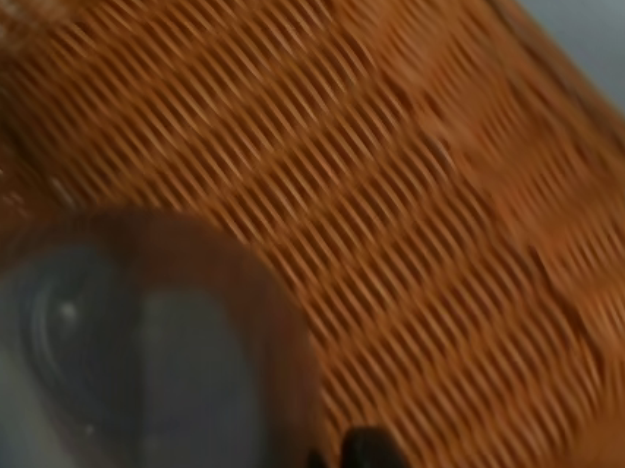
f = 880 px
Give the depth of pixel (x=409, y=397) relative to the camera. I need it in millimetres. I'd say 309 mm.
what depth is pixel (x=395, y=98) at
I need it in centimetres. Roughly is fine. That's 32 cm.
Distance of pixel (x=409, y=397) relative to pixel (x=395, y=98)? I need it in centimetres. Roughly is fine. approx 11 cm
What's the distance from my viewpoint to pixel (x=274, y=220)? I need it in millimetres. Pixel (x=274, y=220) sits about 322 mm away.
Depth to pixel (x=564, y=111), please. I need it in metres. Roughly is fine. It's roughly 0.27 m from the lens.
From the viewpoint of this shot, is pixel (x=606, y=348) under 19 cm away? No.
